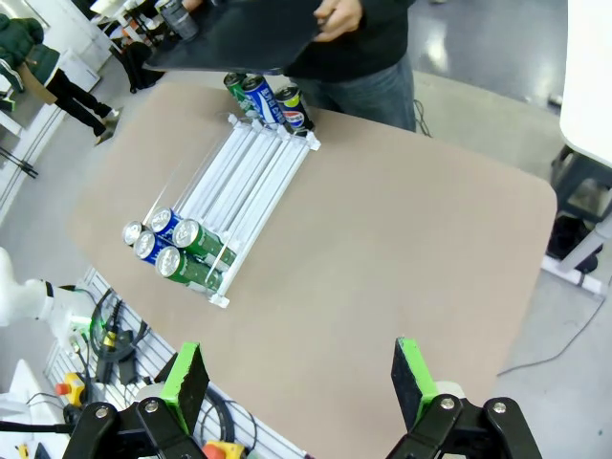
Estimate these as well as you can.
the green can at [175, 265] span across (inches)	2
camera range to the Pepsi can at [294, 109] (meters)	0.64
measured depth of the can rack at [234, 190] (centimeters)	72
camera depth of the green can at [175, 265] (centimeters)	53
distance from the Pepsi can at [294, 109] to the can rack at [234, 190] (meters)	0.21
